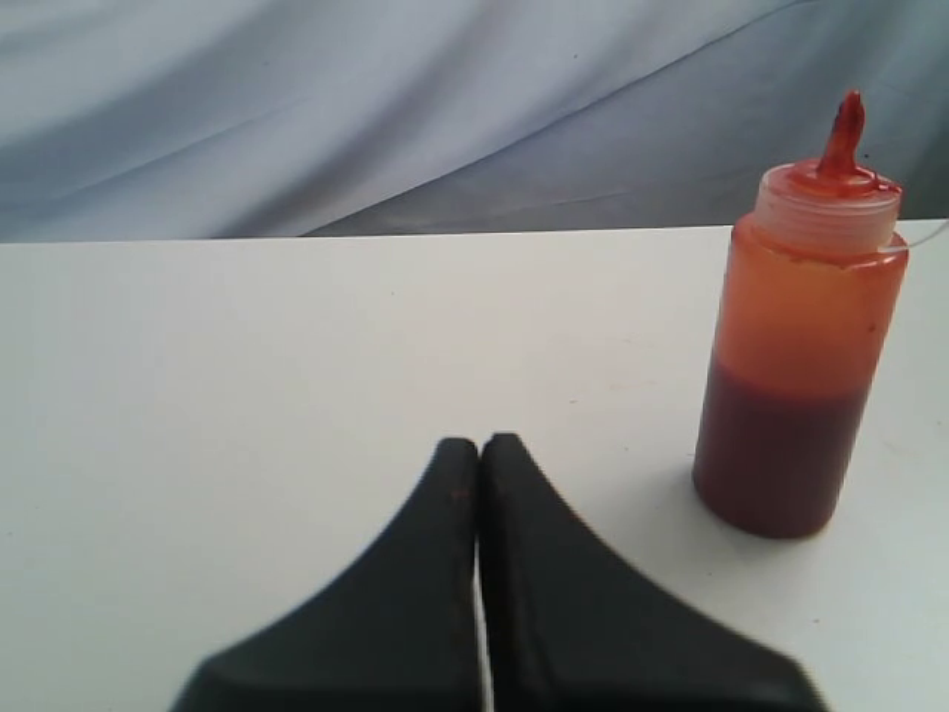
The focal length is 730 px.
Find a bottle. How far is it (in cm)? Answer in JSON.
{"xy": [799, 334], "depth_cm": 30.7}
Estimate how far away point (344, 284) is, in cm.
61.8
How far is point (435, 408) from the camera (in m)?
0.462
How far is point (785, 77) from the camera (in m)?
1.109
